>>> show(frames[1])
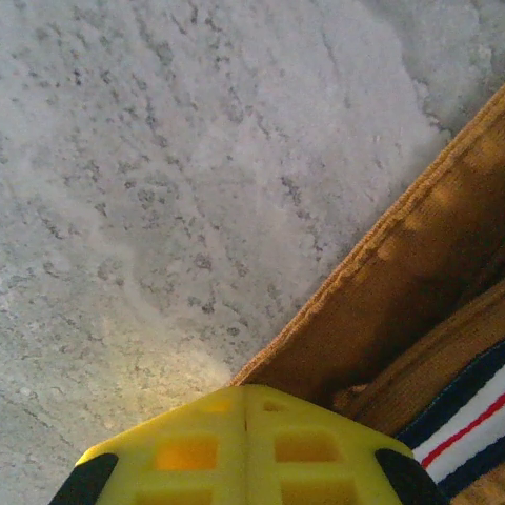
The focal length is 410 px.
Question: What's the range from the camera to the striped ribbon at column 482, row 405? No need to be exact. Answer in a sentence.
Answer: I'd say 3 in.

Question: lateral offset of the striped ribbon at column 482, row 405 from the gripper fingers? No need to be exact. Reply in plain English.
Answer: 2 in to the right to line up with the striped ribbon at column 482, row 405.

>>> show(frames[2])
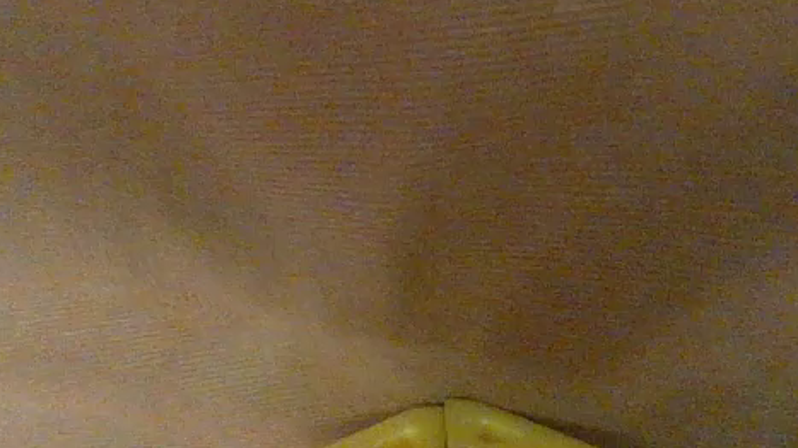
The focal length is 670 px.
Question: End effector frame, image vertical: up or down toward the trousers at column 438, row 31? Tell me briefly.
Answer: Up.

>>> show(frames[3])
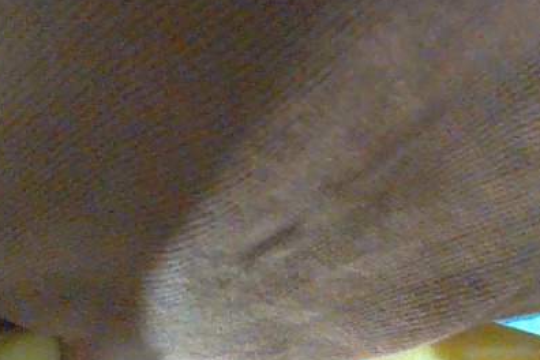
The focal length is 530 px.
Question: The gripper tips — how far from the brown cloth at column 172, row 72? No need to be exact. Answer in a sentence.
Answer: Distance is 2 in.

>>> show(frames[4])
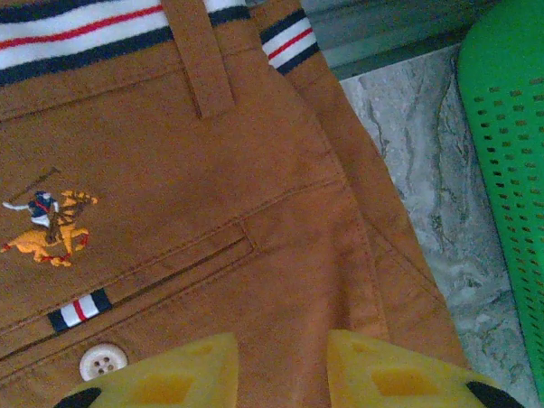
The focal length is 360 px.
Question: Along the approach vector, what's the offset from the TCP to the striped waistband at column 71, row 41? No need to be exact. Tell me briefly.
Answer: About 3 in.

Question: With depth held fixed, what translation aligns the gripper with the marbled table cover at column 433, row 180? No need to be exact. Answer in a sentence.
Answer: Move the gripper 4 in to the right and 0 in up.

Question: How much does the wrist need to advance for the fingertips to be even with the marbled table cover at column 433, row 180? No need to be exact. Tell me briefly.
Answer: Estimated 5 in.

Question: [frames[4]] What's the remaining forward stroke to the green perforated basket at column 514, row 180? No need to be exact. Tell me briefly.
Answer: Approx. 4 in.

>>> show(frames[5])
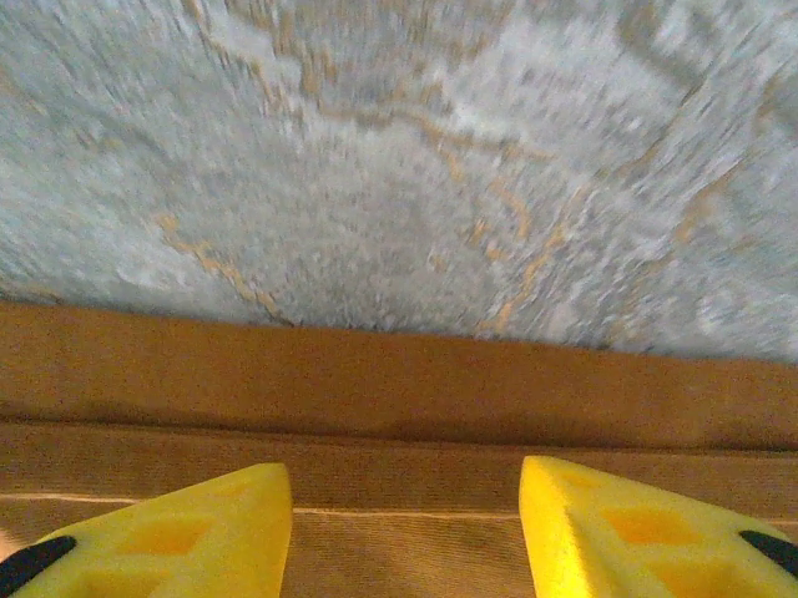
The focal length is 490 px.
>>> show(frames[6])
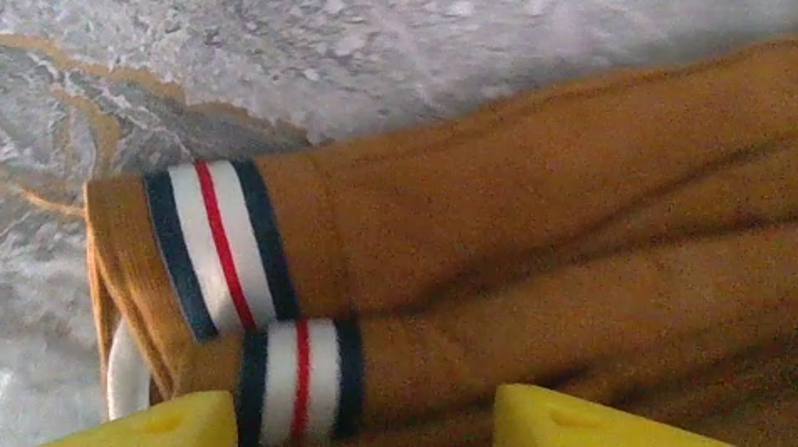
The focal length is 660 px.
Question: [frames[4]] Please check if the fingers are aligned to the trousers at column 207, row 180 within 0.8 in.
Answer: nope

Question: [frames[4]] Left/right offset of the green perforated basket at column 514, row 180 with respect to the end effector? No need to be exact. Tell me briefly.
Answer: Looks like 5 in to the right.

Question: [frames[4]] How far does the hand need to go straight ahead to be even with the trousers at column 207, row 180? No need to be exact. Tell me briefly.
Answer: About 3 in, forward only.

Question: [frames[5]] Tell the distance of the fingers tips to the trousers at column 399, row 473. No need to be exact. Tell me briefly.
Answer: My estimate: 1 in.

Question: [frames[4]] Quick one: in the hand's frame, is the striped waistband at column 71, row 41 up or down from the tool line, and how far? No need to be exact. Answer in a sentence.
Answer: That's 3 in up, gripper frame.

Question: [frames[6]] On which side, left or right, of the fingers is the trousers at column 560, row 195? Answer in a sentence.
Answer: I'd say right.

